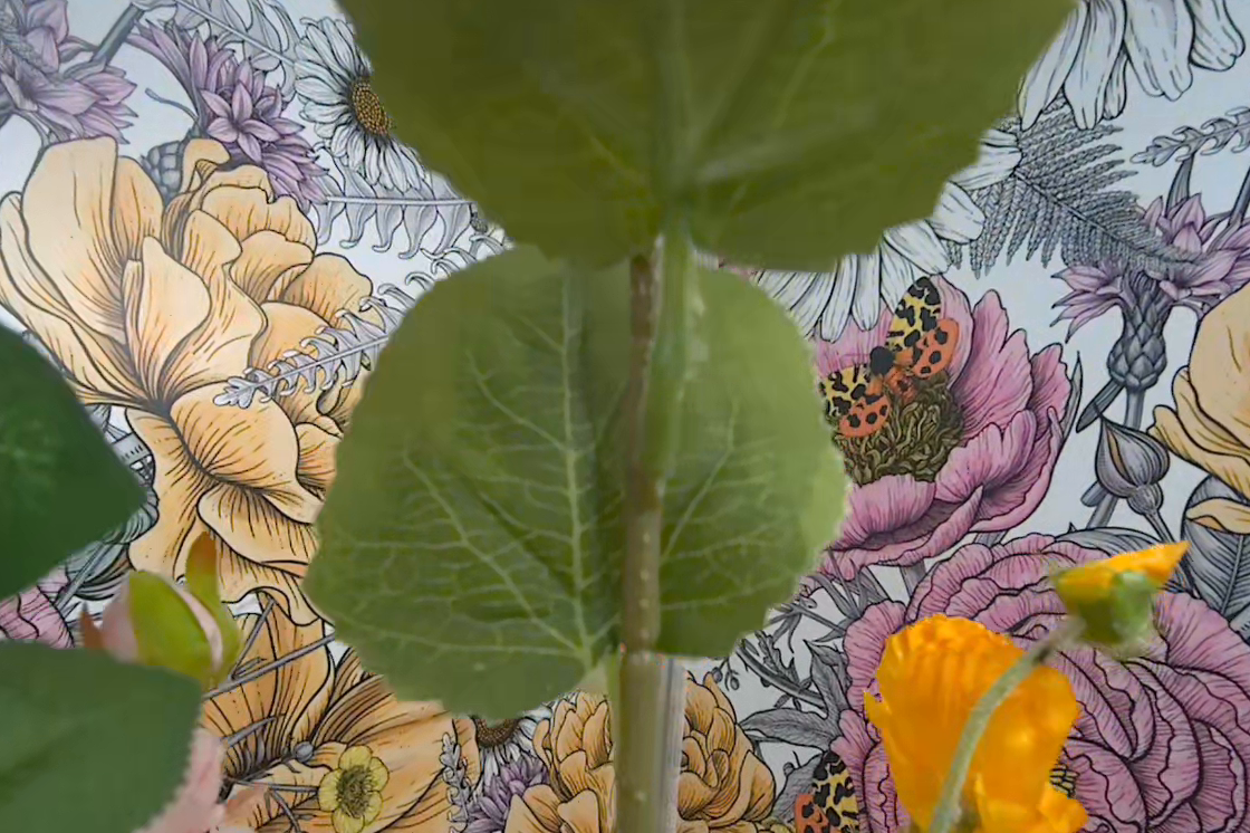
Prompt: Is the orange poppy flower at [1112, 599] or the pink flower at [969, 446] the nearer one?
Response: the orange poppy flower

